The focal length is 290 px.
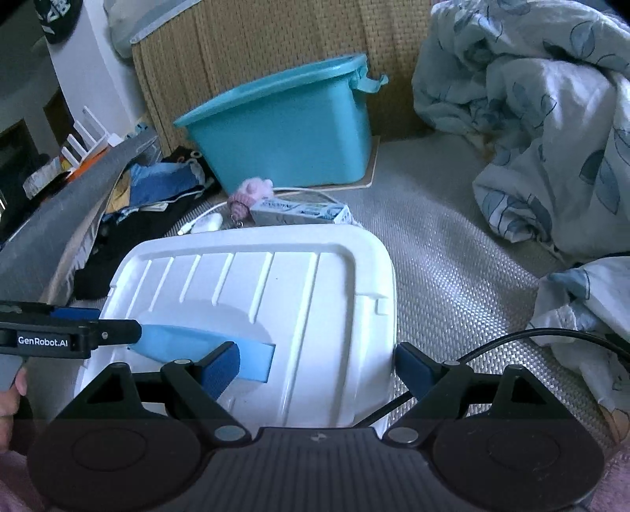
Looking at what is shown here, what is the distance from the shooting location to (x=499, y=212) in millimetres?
215

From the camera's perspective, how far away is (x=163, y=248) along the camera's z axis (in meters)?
0.215

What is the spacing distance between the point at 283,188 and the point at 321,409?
1.060ft

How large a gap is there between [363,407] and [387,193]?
0.879ft

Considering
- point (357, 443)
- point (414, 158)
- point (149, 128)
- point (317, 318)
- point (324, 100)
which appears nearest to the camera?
point (357, 443)

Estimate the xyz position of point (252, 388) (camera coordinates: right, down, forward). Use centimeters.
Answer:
(-3.3, 5.6, 14.3)

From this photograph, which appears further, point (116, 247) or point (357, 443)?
point (116, 247)

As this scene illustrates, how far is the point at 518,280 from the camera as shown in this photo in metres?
0.182

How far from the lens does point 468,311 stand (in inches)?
7.22

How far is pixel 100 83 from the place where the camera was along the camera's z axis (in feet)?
1.687

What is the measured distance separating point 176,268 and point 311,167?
0.228 meters

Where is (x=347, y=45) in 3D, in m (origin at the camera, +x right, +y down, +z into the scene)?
(0.059, -0.433, 0.413)

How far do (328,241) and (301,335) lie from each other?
5.6 cm

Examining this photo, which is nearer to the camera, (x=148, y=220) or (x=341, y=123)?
(x=341, y=123)

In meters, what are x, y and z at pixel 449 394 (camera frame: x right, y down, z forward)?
(0.037, 0.031, 0.070)

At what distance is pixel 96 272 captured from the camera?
34.2 centimetres

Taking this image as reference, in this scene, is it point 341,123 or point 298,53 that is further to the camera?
point 298,53

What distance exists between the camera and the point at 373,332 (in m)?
0.136

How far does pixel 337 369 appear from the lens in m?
0.136

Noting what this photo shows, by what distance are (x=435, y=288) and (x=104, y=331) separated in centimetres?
23.8

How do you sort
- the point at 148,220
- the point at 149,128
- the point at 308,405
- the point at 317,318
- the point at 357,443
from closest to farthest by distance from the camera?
the point at 357,443, the point at 308,405, the point at 317,318, the point at 148,220, the point at 149,128

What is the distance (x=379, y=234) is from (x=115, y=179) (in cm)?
51.7

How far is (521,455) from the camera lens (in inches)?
1.58
